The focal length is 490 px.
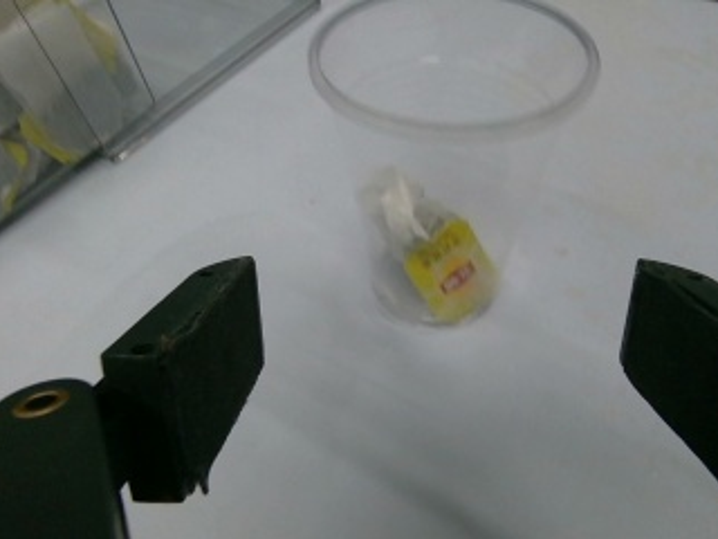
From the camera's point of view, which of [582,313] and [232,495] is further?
[582,313]

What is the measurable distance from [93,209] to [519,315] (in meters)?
0.192

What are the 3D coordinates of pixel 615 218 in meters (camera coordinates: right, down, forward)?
(0.111, -0.022, 0.202)

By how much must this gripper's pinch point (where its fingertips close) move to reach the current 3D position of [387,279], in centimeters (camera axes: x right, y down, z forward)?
(-0.9, -0.3, 5.8)

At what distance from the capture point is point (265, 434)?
0.522 feet

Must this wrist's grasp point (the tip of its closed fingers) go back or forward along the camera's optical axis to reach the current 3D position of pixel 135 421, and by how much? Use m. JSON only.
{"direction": "back", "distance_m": 0.048}

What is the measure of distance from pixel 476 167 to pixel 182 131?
198 mm

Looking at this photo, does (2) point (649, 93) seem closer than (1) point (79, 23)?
No

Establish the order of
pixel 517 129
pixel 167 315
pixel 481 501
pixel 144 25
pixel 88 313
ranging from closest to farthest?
pixel 167 315 → pixel 517 129 → pixel 481 501 → pixel 88 313 → pixel 144 25

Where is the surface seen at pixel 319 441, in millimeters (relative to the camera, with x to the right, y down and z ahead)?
(-12, 54, 156)

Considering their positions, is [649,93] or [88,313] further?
[649,93]

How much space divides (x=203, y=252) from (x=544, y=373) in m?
0.143

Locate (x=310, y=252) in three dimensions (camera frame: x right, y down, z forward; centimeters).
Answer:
(-1.9, -0.7, 20.4)

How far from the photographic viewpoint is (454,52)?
5.72 inches

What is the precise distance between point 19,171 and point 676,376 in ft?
0.826

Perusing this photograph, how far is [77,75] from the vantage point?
8.66 inches

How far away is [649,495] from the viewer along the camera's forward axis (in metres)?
0.136

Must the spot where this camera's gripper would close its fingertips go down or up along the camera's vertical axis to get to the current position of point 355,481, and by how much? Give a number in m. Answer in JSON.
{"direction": "down", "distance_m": 0.058}

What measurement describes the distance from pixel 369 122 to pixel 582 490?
0.121m

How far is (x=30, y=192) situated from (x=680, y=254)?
280 millimetres

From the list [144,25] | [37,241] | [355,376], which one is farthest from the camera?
[144,25]

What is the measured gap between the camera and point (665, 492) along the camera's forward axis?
5.35 inches

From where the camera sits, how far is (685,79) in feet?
0.853

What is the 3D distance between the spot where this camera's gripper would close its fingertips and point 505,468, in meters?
0.069

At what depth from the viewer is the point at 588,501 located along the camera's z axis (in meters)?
0.137

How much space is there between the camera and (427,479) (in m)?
0.146

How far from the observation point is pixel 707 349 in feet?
0.215
